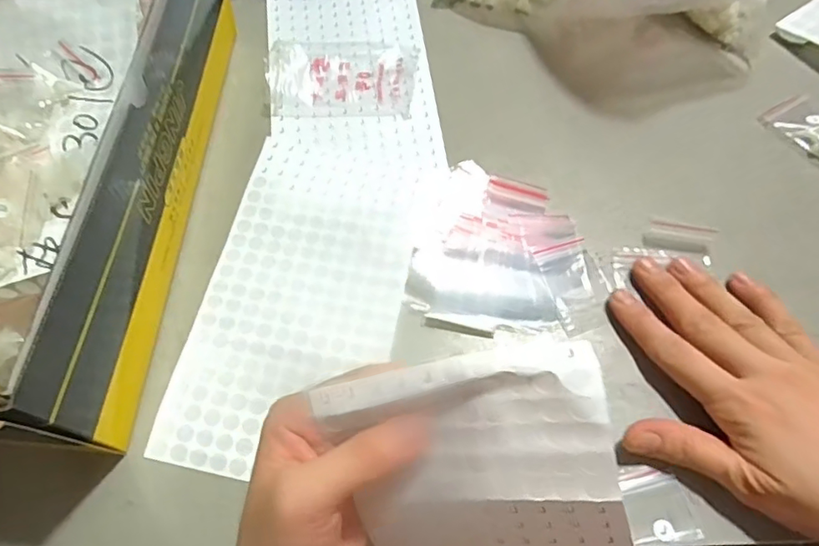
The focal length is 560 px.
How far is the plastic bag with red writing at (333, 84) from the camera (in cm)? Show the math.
Opposite edges: (266, 76), (415, 80)
Physical span: about 11.5 cm
Span in the image = sqrt((415 - 266)^2 + (80 - 76)^2) = 149 px
Distance from the camera = focal length * physical span / span in the image = 560 * 11.5 / 149 = 43.2 cm
